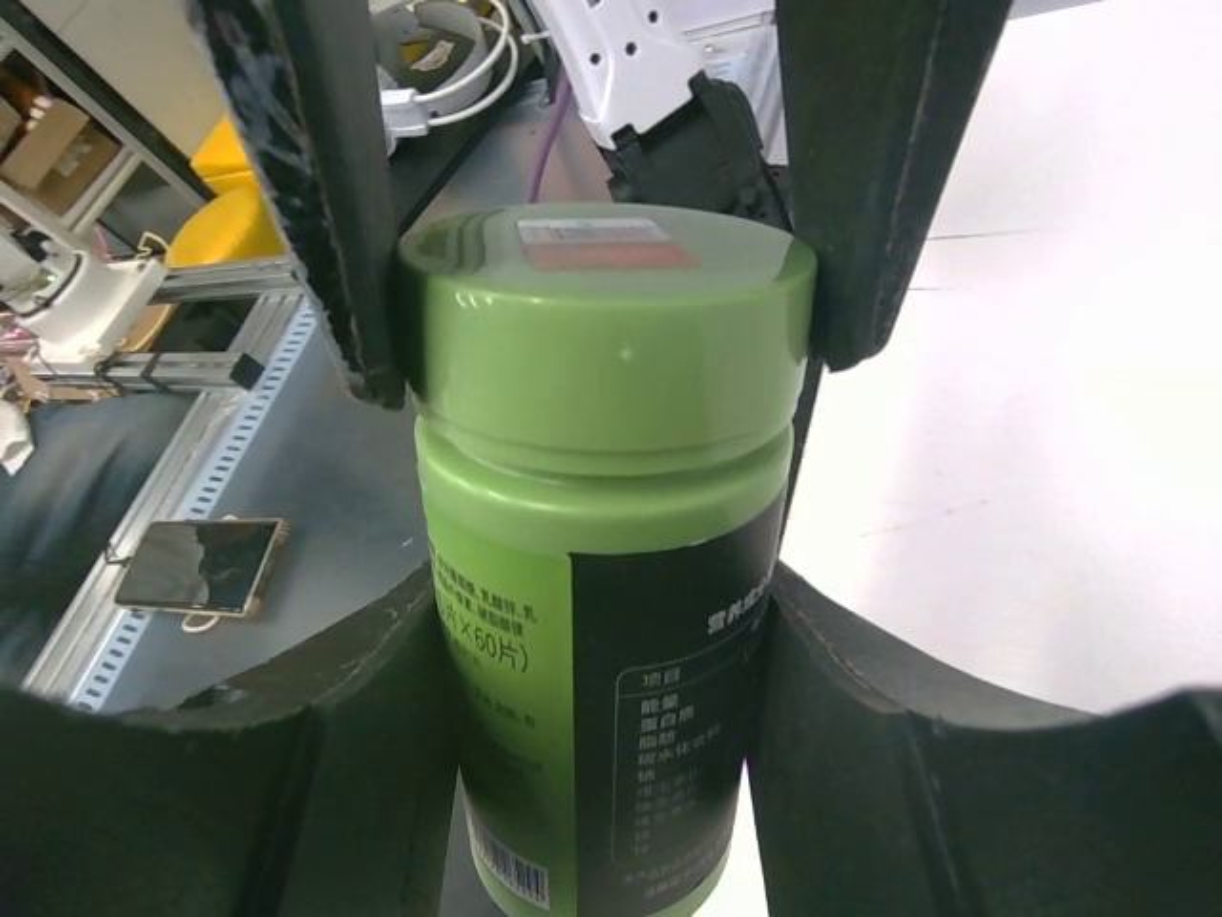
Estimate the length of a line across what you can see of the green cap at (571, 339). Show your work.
Real size ~ 4.4 cm
Opposite edges: (417, 339), (806, 339)
Size in the image = 806 - 417 = 389 px
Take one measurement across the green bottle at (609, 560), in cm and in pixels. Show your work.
Real size ~ 4.5 cm
Opposite edges: (434, 560), (774, 560)
Size in the image = 774 - 434 = 340 px
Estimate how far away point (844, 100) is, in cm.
7.8
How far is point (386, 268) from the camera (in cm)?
8.2
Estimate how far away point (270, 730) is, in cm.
5.8
